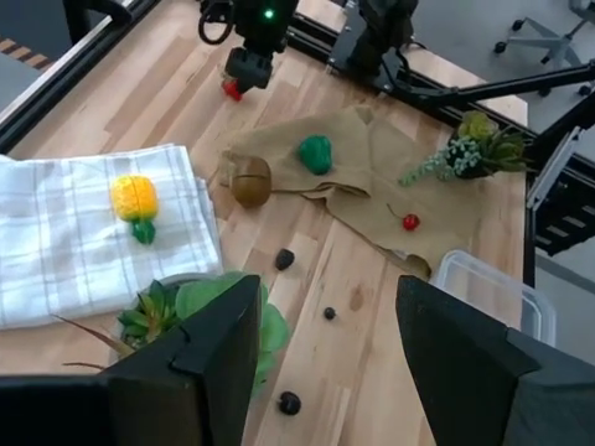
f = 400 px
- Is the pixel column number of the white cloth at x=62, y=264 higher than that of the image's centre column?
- no
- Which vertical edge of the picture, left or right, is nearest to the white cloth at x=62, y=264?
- left
